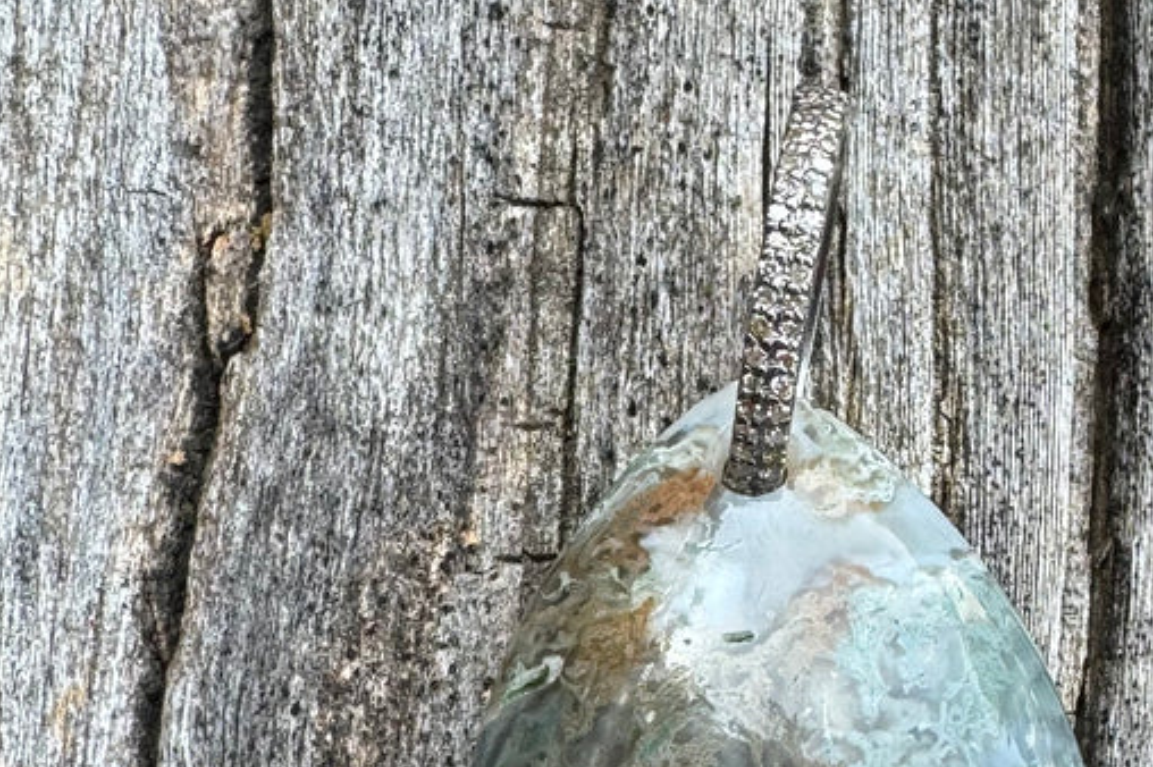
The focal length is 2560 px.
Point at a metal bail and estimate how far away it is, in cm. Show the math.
Location: (788, 289)
Edge pixels: (750, 495), (822, 85)
Apparent size = √((822 − 750)² + (495 − 85)²) = 416 px
Actual size ≈ 1.7 cm
Distance = focal length × actual size / apparent size = 2560 × 1.7 / 416 = 10.5 cm
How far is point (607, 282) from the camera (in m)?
0.125
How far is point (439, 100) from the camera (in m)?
0.126
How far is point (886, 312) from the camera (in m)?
0.125
